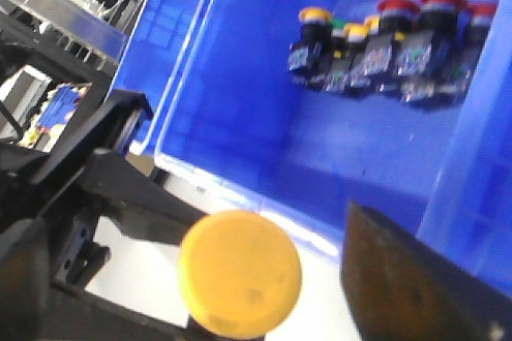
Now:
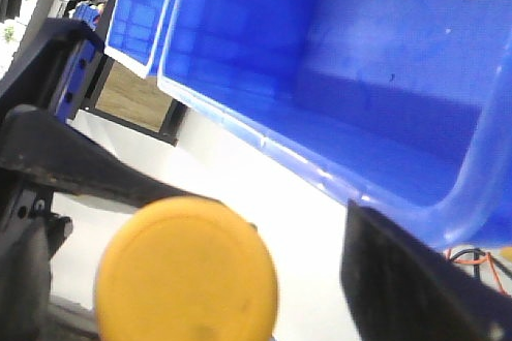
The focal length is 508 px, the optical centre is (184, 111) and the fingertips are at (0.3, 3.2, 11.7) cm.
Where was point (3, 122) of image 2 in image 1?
[88, 157]
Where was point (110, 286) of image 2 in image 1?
[189, 262]
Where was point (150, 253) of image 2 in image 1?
[216, 240]
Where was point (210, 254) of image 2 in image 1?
[258, 244]
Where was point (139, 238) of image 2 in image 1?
[209, 232]
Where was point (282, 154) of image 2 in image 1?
[277, 218]
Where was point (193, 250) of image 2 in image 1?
[246, 241]
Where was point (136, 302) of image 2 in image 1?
[207, 271]
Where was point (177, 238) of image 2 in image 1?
[234, 232]
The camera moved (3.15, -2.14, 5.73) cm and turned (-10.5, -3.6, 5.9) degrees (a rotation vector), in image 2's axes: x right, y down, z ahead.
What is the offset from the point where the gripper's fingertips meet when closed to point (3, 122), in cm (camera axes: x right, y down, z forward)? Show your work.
In image 1: (88, 157)
Lens distortion: small
With the camera's turn undone = (88, 157) rotated by (10.5, 3.6, -5.9) degrees = (121, 72)
Disparity in x = 121 - 3 = 118 px
Pixels from centre = 121 - 184 = -63 px
Depth = (focal length * move right - pixels from centre * move ahead) / disparity = (508 * 3.15 - (-63) * 5.73) / 118 = (1600.2 - (-360.99)) / 118 = 1961.19 / 118 = 16.6 cm
Right of the camera = (x - centre x) * depth / focal length = (3 - 184) * 16.6 / 508 = -5.9 cm
Down from the camera = (y - centre y) * depth / focal length = (122 - 111) * 16.6 / 508 = 0.4 cm
Offset = (right, down, depth) - fingertips = (-5.9, 0.4, 16.6) - (0.3, 3.2, 11.7) = (-6.2, -2.8, 4.9) cm
Would closing now pinch that exact spot? no
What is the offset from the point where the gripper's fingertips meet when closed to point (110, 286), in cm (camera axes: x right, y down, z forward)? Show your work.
In image 1: (189, 262)
Lens distortion: small
With the camera's turn undone = (189, 262) rotated by (10.5, 3.6, -5.9) degrees = (231, 162)
Disparity in y = 162 - 286 = -124 px
Pixels from centre = 162 - 111 = 51 px
Depth = (focal length * move down - pixels from centre * move ahead) / disparity = (508 * (-2.14) - 51 * 5.73) / (-124) = (-1087.12 - 292.23) / (-124) = -1379.35 / (-124) = 11.1 cm
Right of the camera = (x - centre x) * depth / focal length = (110 - 184) * 11.1 / 508 = -1.6 cm
Down from the camera = (y - centre y) * depth / focal length = (286 - 111) * 11.1 / 508 = 3.8 cm
Offset = (right, down, depth) - fingertips = (-1.6, 3.8, 11.1) - (0.3, 3.2, 11.7) = (-1.9, 0.6, -0.6) cm
Would closing now pinch that exact spot? yes
